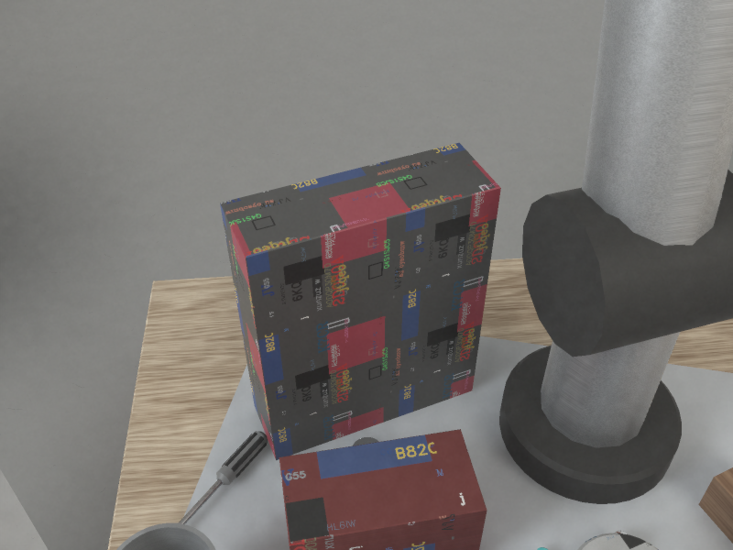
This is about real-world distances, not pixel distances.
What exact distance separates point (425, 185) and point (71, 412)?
1.198 meters

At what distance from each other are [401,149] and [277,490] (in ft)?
5.384

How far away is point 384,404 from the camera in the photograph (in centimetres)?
61.7

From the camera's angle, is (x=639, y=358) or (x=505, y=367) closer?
(x=639, y=358)

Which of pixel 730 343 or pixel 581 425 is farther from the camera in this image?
pixel 730 343

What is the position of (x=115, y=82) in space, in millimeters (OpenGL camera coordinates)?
(-787, 606, -2420)

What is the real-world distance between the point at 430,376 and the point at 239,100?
6.152 ft

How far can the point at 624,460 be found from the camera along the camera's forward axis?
1.854 feet

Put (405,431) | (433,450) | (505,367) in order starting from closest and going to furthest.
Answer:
(433,450), (405,431), (505,367)

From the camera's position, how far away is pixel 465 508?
0.498 meters

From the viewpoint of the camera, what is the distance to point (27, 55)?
255.1 cm

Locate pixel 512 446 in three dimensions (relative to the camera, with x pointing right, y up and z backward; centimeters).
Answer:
(11.3, -13.3, -59.7)

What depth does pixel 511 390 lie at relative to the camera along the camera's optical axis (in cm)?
61.3

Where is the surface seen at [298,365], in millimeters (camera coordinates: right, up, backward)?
(-48, -64, -543)

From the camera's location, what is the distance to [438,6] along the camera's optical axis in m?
2.807

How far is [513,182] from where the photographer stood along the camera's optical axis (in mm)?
2024

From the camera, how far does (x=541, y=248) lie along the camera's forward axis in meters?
0.502

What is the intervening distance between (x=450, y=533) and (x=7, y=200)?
5.914 feet

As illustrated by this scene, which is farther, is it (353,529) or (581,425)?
(581,425)

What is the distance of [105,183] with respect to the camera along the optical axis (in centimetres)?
203.0

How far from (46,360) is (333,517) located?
1265 millimetres

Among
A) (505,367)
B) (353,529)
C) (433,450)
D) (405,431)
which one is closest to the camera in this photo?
(353,529)

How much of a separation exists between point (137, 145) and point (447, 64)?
3.321 ft
